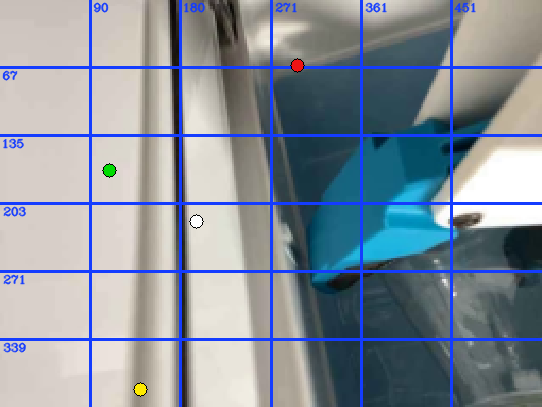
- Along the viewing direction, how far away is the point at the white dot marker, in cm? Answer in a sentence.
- The picture puts the point at the white dot marker at a depth of 12.7 cm.
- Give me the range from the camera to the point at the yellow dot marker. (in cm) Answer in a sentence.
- The range from the camera to the point at the yellow dot marker is 9.5 cm.
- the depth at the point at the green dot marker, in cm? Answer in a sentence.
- The camera sees the point at the green dot marker at a depth of 11.4 cm.
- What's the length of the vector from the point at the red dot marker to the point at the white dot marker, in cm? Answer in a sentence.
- The 3D distance between the point at the red dot marker and the point at the white dot marker comes to 19.4 cm.
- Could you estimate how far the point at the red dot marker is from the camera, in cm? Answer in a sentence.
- The depth of the point at the red dot marker is 28.0 cm.
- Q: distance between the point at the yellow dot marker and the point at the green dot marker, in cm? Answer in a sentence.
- The estimated distance from the point at the green dot marker to the point at the yellow dot marker is 6.3 cm.
